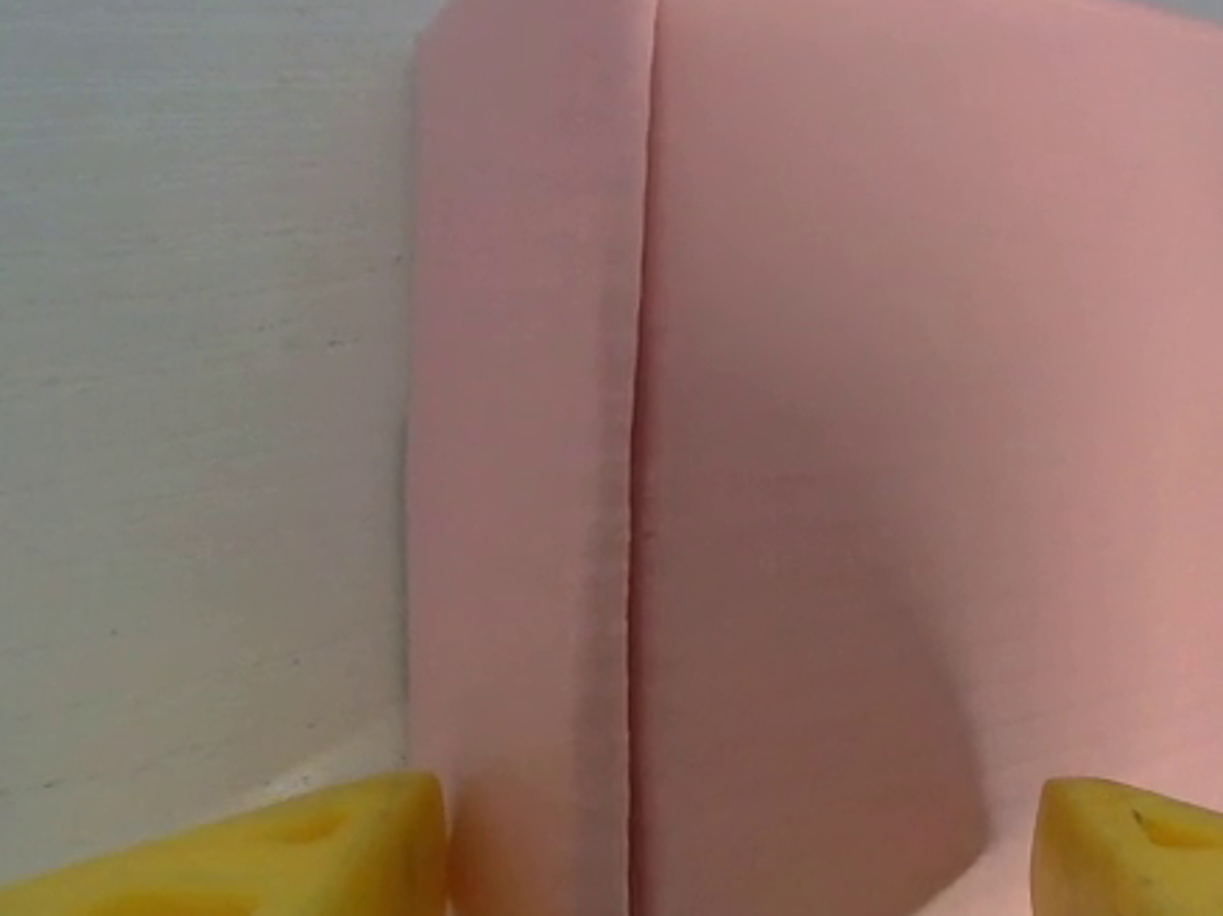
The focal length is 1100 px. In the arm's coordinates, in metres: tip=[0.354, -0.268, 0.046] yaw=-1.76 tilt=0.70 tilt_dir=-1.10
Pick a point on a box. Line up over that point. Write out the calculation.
Box: at (1068, 395)
Going straight down, the gripper lands at: (745, 827)
Gap right in the picture ≈ 0.033 m
Gap up in the picture ≈ 0.036 m
Picture right, in the arm's axes = (cos(yaw), sin(yaw)) = (cos(-1.76), sin(-1.76)) = (-0.188, -0.982)
Picture up, in the arm's axes = (-sin(yaw), cos(yaw)) = (0.982, -0.188)
Move = gap right × picture right + gap up × picture up = 0.033 × (-0.188, -0.982) + 0.036 × (0.982, -0.188) = (0.029, -0.039) m
New position = tip + move = (0.354, -0.268) + (0.029, -0.039) = (0.383, -0.307) m
Distance to move = √(0.029² + (-0.039)²) = 0.049 m
Lined up already (within 0.02 m)? 0.049 ≥ 0.02, so no
